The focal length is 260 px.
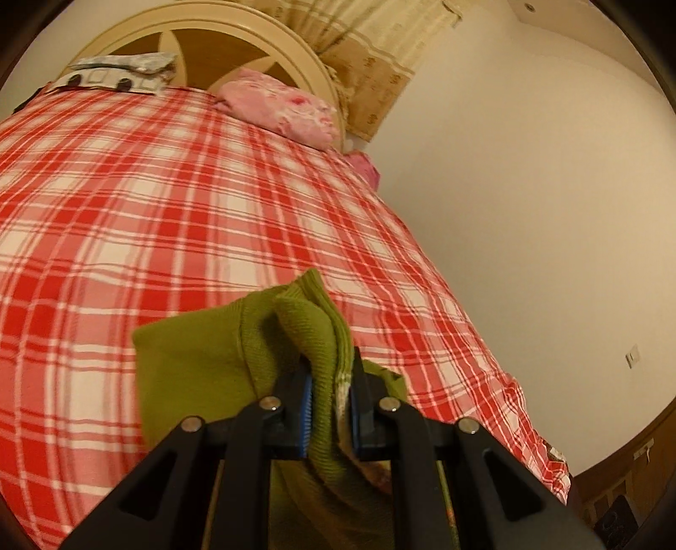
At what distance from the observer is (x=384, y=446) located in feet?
0.205

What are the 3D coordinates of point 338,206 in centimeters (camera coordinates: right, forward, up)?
(2.0, 63.3, 21.1)

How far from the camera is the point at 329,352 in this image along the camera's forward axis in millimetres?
95

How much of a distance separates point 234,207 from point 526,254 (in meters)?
1.401

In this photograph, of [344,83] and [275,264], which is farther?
[344,83]

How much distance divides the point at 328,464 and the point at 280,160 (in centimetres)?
73.8

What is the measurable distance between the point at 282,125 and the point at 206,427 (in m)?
1.061

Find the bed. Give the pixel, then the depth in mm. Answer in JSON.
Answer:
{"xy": [169, 212], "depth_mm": 300}

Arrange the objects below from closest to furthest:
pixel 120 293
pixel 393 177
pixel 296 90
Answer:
pixel 120 293
pixel 296 90
pixel 393 177

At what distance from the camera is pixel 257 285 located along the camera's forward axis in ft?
0.990

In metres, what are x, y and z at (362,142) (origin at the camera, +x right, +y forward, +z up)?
(0.215, 1.534, 0.987)

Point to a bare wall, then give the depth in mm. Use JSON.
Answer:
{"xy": [528, 191], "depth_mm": 1064}

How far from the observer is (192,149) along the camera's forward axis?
453 millimetres

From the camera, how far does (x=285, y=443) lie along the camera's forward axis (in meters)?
0.062

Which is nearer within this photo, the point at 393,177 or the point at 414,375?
the point at 414,375

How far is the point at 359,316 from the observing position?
0.363 meters

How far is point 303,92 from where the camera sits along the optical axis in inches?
36.67

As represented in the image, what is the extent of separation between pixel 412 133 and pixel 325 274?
5.671 feet

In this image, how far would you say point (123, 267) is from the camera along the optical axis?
0.208 meters
